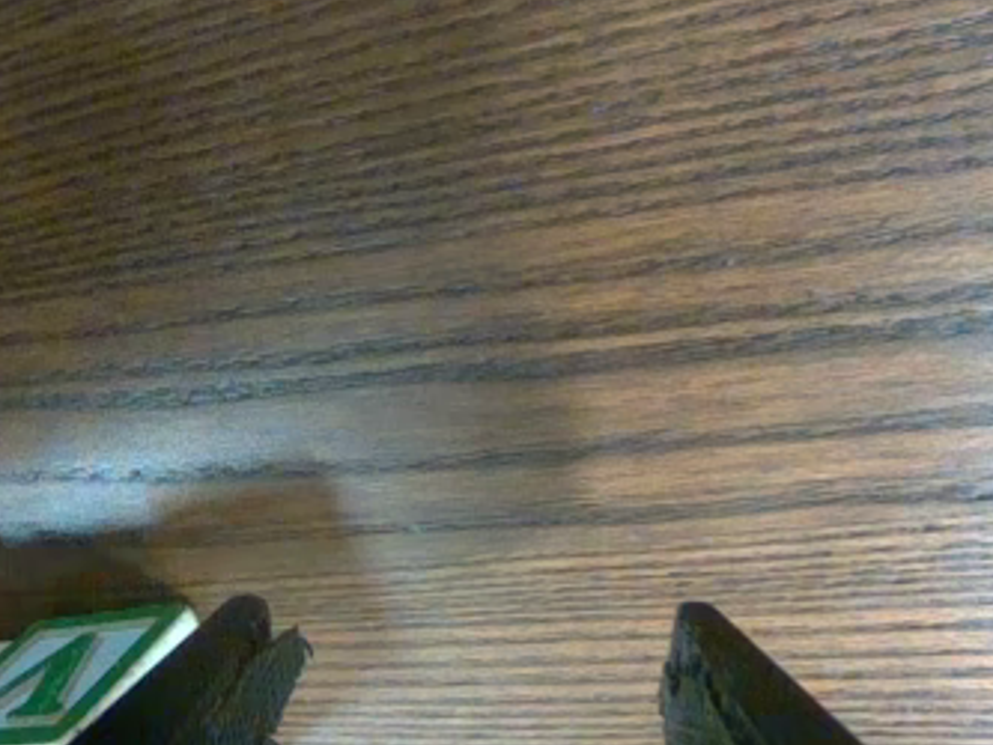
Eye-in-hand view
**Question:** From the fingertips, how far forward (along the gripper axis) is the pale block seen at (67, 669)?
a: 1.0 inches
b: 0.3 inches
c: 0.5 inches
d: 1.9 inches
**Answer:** a

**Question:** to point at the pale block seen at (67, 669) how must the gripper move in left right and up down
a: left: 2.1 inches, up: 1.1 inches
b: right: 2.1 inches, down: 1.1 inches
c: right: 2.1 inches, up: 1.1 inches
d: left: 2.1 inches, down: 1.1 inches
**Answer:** d

